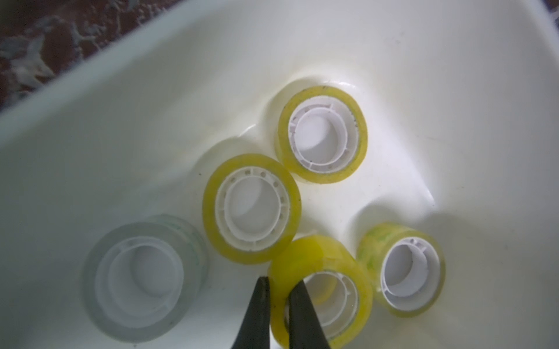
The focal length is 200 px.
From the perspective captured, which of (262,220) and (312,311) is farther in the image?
(262,220)

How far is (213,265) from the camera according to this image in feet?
0.342

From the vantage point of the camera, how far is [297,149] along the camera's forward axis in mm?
98

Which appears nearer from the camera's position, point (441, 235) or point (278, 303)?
point (278, 303)

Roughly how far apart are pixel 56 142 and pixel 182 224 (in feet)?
0.238

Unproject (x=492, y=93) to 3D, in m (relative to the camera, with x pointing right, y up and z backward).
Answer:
(0.082, 0.029, -0.075)

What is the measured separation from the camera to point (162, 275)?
10.0cm

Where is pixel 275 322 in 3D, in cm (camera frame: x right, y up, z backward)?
(-0.1, -5.9, -8.3)

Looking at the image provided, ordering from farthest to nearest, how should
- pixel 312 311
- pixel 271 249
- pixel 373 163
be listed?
pixel 373 163 > pixel 271 249 > pixel 312 311

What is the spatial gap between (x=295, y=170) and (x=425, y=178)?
0.082 metres

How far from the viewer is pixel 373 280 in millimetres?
102

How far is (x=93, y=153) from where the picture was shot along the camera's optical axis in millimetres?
100

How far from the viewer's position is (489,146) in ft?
0.275

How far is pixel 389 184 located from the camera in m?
0.117

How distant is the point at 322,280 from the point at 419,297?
57 millimetres

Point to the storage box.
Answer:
(121, 90)

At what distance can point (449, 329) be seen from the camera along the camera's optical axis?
9.8 cm

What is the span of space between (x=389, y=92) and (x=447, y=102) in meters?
0.027
